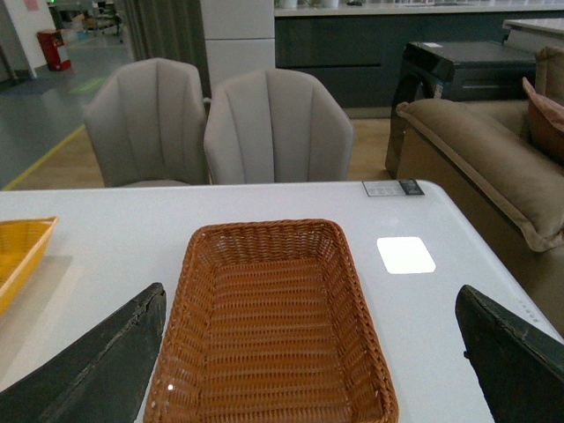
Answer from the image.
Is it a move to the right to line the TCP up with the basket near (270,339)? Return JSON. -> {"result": false}
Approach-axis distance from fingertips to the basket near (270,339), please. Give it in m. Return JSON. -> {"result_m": 0.244}
